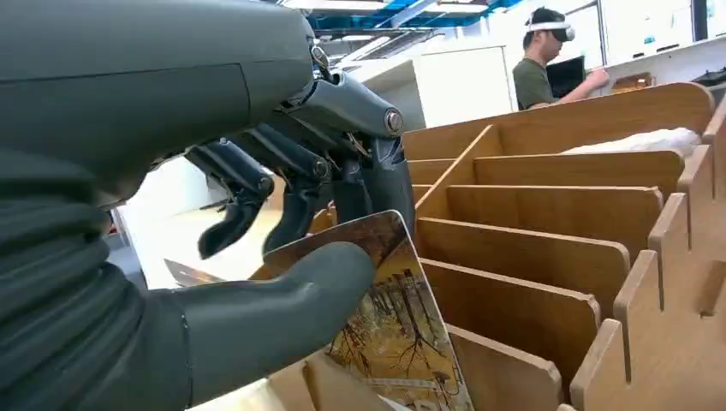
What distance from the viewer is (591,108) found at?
0.18 m

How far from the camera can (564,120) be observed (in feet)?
0.64

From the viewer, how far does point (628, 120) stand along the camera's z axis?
0.562 ft

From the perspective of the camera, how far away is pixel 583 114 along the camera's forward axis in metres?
0.19

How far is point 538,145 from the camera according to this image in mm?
209

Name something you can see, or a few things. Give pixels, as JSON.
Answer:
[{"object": "picture card", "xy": [393, 316]}]
